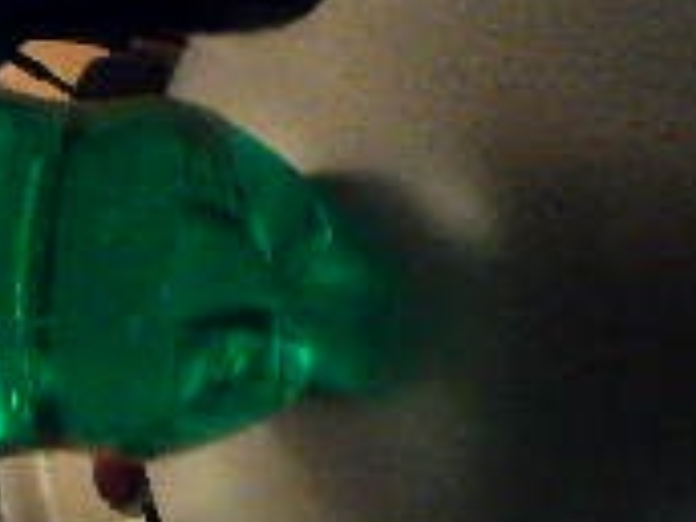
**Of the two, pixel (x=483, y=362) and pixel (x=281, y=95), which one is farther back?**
The more distant is pixel (x=281, y=95).

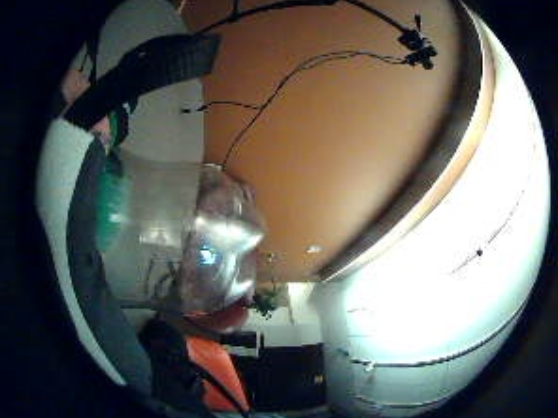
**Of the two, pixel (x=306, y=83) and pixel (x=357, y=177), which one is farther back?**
The more distant is pixel (x=357, y=177).

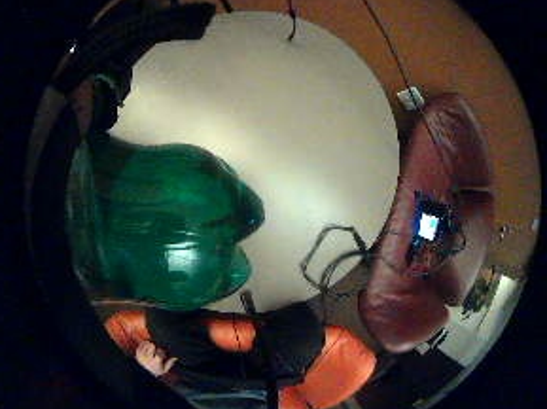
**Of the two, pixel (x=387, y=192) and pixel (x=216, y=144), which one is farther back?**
The more distant is pixel (x=387, y=192).

